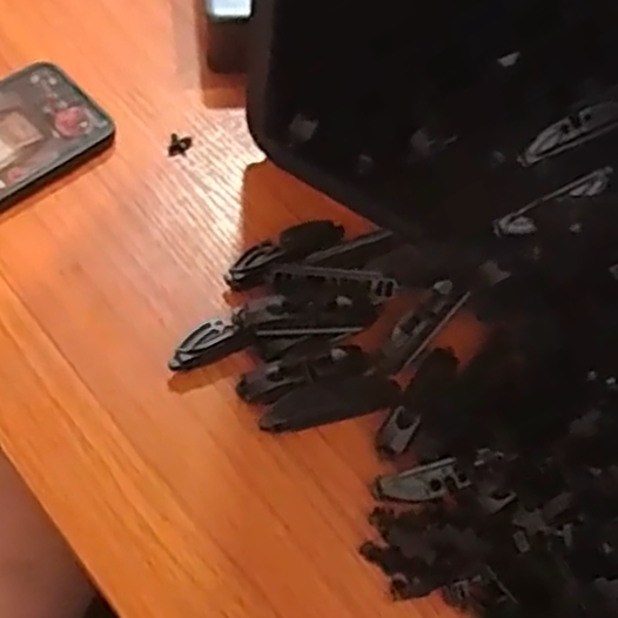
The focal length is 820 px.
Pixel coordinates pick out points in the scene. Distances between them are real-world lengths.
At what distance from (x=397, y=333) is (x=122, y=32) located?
31.4cm

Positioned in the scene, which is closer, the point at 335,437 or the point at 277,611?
the point at 277,611

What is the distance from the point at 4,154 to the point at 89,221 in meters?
0.07

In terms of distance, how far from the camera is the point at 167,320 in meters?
0.50

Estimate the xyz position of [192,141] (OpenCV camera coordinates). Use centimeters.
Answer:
(-8.0, -11.4, 56.4)

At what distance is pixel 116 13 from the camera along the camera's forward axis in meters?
0.61

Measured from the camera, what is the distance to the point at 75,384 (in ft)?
1.55

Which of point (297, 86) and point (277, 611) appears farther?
point (297, 86)

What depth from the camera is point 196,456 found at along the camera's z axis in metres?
0.45

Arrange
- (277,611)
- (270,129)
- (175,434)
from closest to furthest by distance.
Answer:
(277,611)
(175,434)
(270,129)

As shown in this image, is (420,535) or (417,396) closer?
(420,535)

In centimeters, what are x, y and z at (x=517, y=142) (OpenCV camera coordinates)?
(13.1, -10.4, 51.0)

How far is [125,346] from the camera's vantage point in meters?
0.49

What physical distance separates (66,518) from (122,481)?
34 millimetres

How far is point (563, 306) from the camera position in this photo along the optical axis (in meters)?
0.49

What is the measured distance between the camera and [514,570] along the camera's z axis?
0.41 metres

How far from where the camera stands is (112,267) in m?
0.51

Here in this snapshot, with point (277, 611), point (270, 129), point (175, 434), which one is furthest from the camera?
point (270, 129)

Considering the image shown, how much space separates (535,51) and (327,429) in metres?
0.30

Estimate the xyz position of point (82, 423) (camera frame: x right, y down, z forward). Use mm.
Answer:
(-125, 64, 456)

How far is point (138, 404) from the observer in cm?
46.7

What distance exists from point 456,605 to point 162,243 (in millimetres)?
279

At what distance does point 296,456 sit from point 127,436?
95 millimetres
